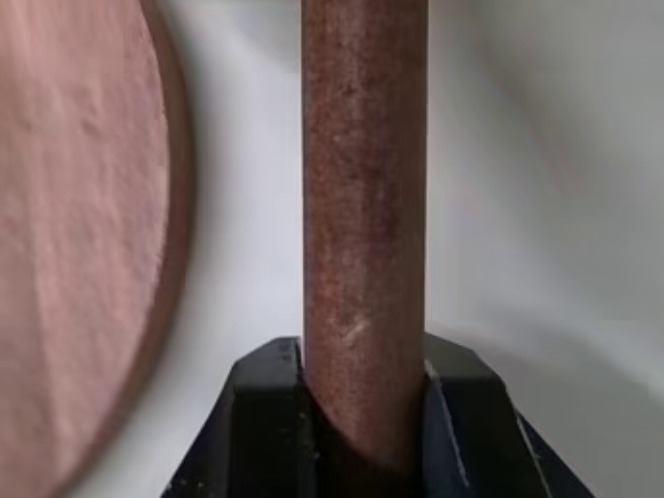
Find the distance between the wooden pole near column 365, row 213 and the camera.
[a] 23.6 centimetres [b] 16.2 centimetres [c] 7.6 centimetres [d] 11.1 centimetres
c
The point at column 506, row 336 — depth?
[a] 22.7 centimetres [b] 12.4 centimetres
b
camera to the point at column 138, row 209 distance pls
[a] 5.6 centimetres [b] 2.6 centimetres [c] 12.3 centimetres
c
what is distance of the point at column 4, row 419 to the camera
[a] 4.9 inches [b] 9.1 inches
a
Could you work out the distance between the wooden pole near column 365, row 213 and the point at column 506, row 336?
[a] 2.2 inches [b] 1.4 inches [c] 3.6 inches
a
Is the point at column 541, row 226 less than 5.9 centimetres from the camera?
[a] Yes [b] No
b
